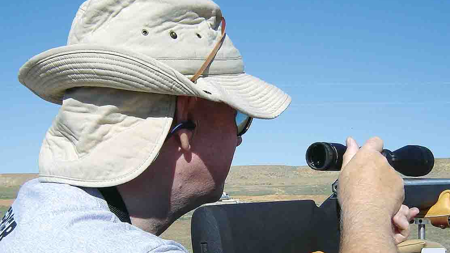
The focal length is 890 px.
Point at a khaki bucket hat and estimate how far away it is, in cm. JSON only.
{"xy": [139, 65], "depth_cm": 105.0}
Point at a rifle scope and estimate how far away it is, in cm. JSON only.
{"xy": [395, 158], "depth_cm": 140.1}
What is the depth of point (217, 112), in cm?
114.3
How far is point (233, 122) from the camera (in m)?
1.163
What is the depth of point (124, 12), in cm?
108.2
